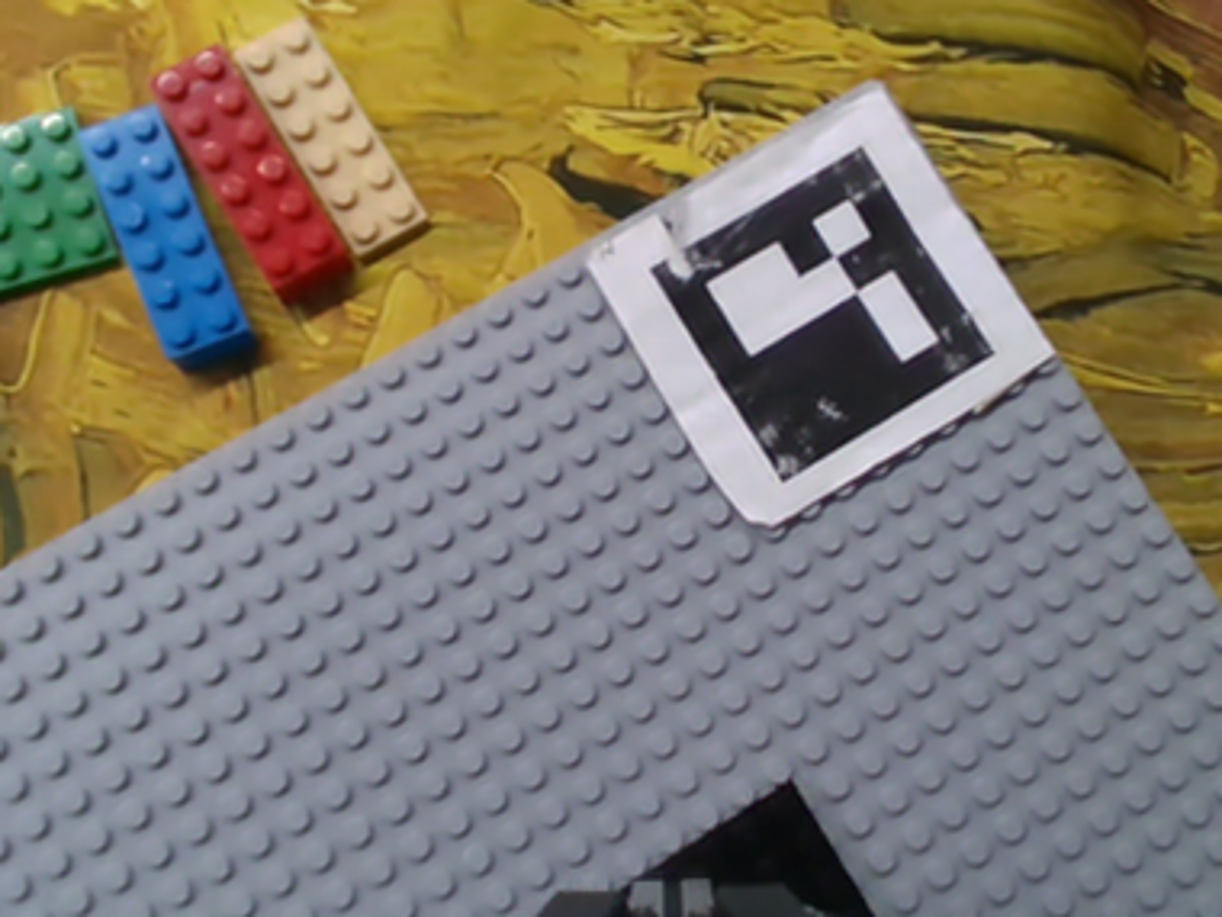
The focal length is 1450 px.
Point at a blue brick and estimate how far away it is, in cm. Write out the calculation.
Location: (130, 152)
Edges: (116, 120), (217, 361)
Size in pixels = sqrt((217 - 116)**2 + (361 - 120)**2) = 261 px
Actual size ~ 4.9 cm
Depth = focal length * actual size / size in pixels = 1450 * 4.9 / 261 = 27.2 cm
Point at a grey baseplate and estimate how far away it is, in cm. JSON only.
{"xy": [397, 680], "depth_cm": 26.9}
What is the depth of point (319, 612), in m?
0.270
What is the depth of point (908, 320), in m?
0.285
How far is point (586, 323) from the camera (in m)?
0.283
